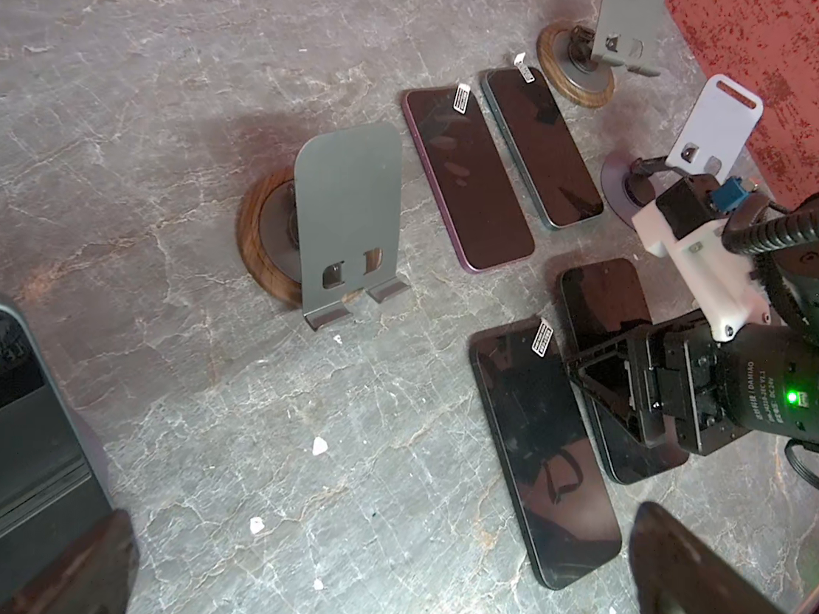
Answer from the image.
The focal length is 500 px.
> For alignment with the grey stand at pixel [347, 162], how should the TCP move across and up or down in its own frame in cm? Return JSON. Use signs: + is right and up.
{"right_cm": -1.6, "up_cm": 0.9}
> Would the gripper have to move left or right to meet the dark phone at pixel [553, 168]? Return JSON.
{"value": "right"}
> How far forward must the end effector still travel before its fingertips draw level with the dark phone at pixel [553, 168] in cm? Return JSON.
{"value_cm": 35.6}
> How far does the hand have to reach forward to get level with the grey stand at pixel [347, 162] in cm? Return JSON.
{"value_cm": 19.0}
